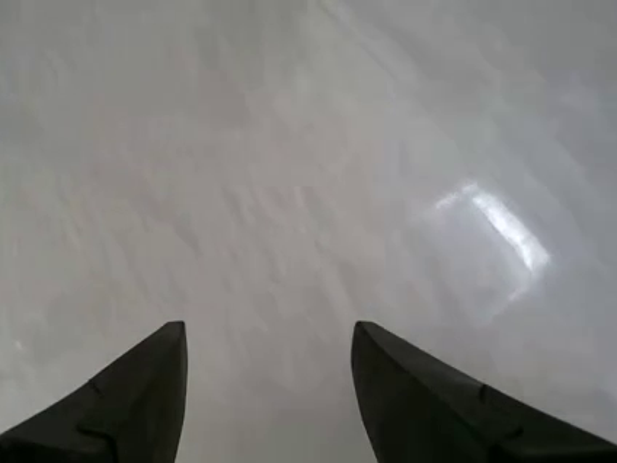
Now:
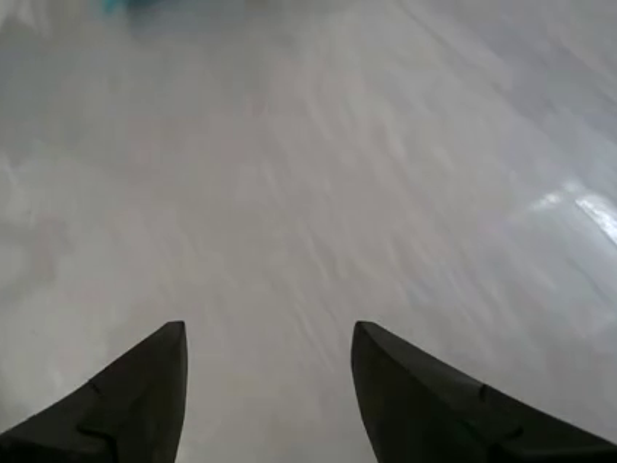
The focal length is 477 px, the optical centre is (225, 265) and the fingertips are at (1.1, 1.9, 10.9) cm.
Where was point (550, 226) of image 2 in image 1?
[450, 222]
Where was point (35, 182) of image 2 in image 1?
out of view
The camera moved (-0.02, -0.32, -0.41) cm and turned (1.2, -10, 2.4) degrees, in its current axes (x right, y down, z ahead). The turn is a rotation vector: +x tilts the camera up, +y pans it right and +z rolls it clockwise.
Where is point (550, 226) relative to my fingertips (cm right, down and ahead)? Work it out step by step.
Same point in image 1: (450, 222)
Lens distortion: small, but the shift is too small to rely on once the turn is undone
Estimated depth ≈ 15.7 cm
Right of the camera = (x - centre x) × depth / focal length = (550 - 225) × 15.7 / 477 = 10.7 cm
Down from the camera = (y - centre y) × depth / focal length = (226 - 265) × 15.7 / 477 = -1.3 cm
From the fingertips = (right, down, depth) - fingertips = (10.7, -1.3, 15.7) - (1.1, 1.9, 10.9) = (9.6, -3.2, 4.8) cm
Between the fingers? no
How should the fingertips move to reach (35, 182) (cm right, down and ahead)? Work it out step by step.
Same point in image 1: out of view, so can't triangulate
Estimated depth ≈ 31.7 cm
Right of the camera = (x - centre x) × depth / focal length = (35 - 225) × 31.7 / 477 = -12.6 cm
Down from the camera = (y - centre y) × depth / focal length = (182 - 265) × 31.7 / 477 = -5.5 cm
From the fingertips = (right, down, depth) - fingertips = (-12.6, -5.5, 31.7) - (1.1, 1.9, 10.9) = (-13.7, -7.4, 20.8) cm
Between the fingers? no
